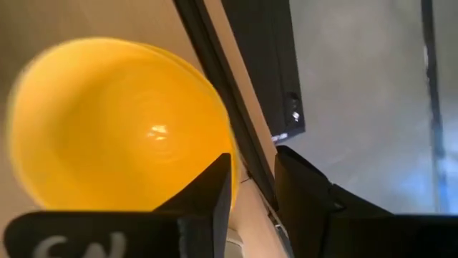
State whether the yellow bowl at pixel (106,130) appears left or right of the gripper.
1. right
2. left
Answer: 2. left
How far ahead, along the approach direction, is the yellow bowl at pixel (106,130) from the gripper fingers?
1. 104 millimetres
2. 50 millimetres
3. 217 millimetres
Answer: 2. 50 millimetres
